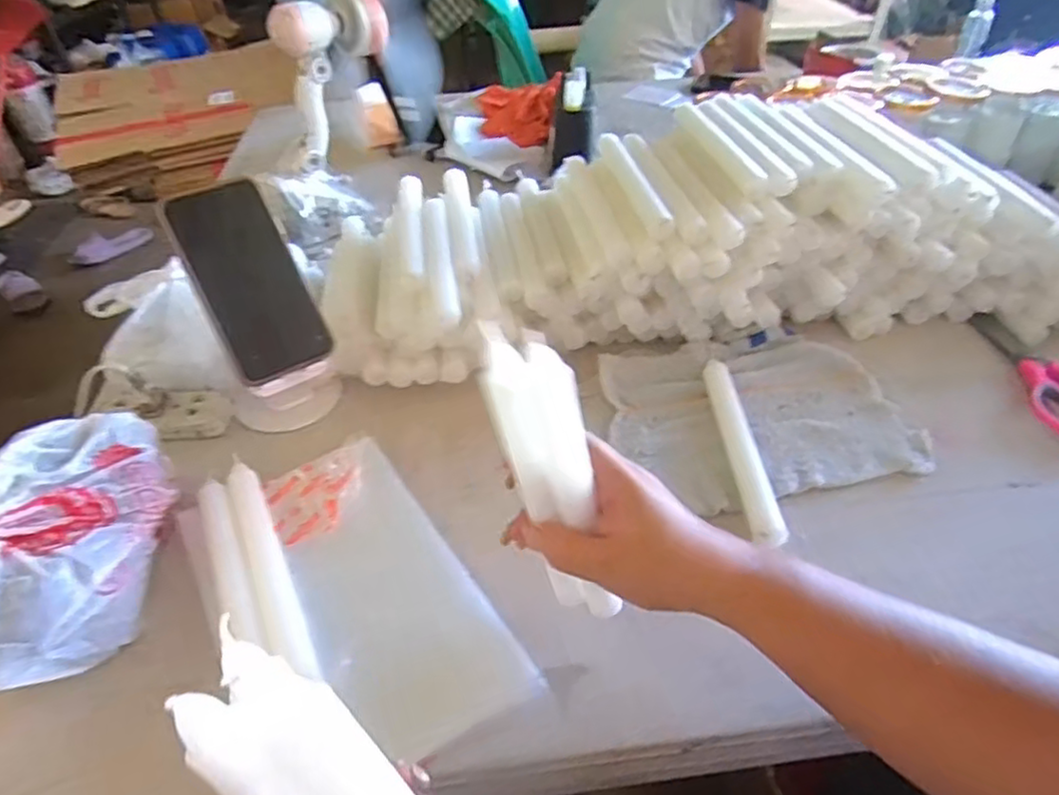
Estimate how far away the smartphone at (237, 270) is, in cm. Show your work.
Edge pixels: (200, 190), (291, 374)
Physical size across the view ≈ 16.2 cm
Apparent size = √((291 − 200)² + (374 − 190)²) = 205 px
Focal length ≈ 670 px
Depth = focal length × physical size ÷ apparent size = 670 × 16.2 ÷ 205 = 52.9 cm
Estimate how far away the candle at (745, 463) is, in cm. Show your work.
Edge pixels: (707, 362), (775, 546)
Physical size across the view ≈ 15.8 cm
Apparent size = √((775 − 707)² + (546 − 362)²) = 196 px
Depth = focal length × physical size ÷ apparent size = 670 × 15.8 ÷ 196 = 54.0 cm
